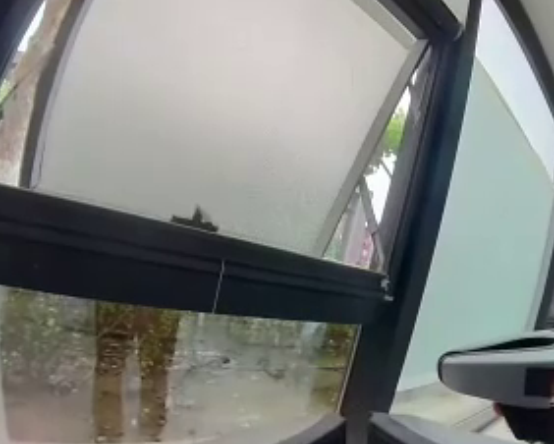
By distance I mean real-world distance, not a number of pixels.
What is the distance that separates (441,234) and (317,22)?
2.433 feet

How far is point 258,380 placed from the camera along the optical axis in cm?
79.6

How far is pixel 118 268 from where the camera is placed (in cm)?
42.0

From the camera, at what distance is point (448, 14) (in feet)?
2.209

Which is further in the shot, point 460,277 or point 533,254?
point 533,254

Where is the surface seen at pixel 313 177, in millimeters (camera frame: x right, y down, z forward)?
(103, -131, 873)

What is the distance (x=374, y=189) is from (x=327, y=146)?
0.607 feet

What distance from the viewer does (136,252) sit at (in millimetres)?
427

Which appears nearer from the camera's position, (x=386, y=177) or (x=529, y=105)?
(x=386, y=177)

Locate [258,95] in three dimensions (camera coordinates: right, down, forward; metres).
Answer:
(-0.053, -0.313, 0.741)

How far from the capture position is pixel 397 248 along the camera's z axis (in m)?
0.679

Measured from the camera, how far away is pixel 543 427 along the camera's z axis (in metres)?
0.113

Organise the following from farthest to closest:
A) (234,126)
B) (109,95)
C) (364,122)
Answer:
1. (364,122)
2. (234,126)
3. (109,95)

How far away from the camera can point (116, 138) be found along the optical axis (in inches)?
26.15

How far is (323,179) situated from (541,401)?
32.04 inches

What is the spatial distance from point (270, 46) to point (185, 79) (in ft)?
0.702

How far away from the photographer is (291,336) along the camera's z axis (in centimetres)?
82.4

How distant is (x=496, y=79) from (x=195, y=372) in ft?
5.331

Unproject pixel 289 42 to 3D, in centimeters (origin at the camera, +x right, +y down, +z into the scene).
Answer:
(1.5, -45.2, 71.8)

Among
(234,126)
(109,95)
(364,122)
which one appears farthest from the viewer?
(364,122)

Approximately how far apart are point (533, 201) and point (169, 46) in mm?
1829

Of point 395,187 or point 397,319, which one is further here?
point 395,187

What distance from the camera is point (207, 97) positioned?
0.702 m
